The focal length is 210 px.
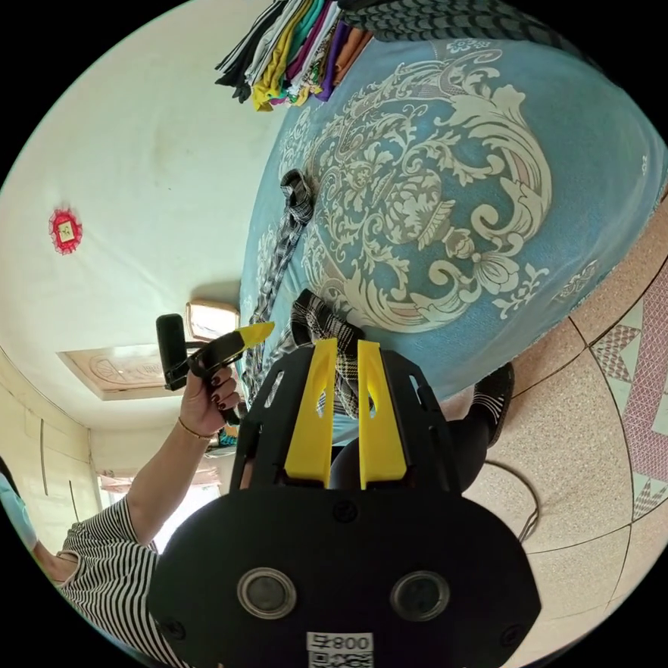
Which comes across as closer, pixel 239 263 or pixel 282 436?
pixel 282 436

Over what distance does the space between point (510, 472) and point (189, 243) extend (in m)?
1.72

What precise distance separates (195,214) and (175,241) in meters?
0.19

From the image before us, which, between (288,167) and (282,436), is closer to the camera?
(282,436)

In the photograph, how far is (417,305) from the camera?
0.548 feet

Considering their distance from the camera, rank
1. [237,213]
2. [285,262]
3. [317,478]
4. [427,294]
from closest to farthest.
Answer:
[317,478], [427,294], [285,262], [237,213]

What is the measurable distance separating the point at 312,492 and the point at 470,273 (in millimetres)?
157

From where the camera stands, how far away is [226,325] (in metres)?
1.41

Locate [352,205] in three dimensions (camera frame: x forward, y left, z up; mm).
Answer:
(242, -22, 162)

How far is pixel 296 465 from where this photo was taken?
0.06m

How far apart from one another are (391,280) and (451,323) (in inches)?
2.59

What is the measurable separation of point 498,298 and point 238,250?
124.6 cm

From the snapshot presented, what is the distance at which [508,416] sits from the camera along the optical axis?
0.50 metres

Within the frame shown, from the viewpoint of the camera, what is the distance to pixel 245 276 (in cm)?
108.3

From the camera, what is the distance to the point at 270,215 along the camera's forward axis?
649mm

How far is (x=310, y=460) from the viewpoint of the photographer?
61mm

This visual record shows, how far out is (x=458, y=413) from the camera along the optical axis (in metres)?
0.64

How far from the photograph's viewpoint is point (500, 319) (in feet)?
0.48

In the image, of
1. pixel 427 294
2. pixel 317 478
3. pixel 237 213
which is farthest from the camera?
pixel 237 213

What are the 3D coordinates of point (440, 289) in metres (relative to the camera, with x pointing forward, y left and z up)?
(0.149, -0.081, 0.035)

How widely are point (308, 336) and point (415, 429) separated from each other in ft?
0.77

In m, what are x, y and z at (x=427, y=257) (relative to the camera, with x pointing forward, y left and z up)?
(0.150, -0.072, 0.061)

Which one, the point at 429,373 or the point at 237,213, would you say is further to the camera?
the point at 237,213
